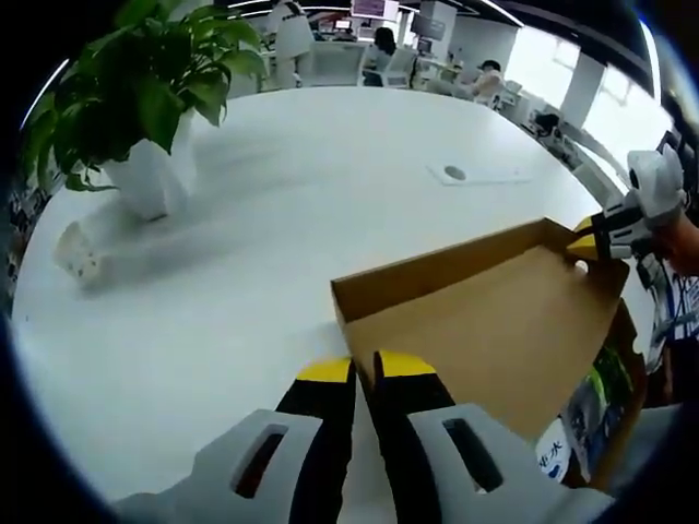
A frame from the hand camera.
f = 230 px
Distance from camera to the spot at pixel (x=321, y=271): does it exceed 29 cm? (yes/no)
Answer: No
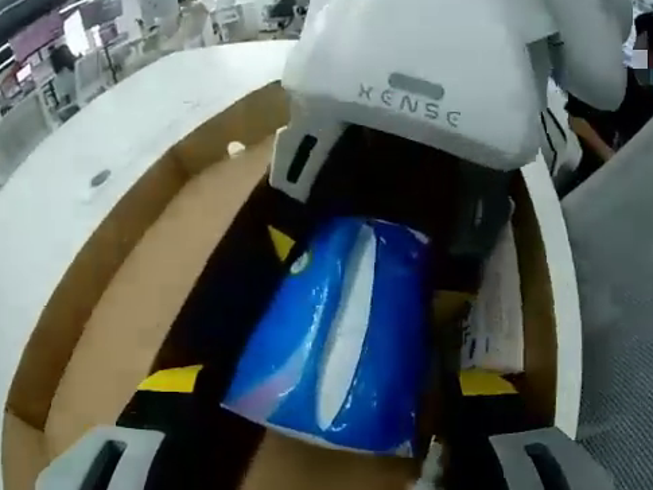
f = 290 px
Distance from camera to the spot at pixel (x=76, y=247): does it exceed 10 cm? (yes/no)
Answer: Yes
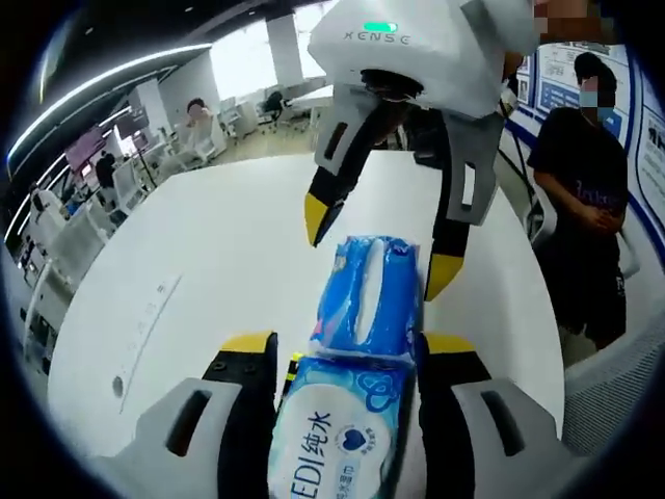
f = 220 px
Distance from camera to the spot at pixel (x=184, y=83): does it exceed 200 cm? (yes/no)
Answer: Yes
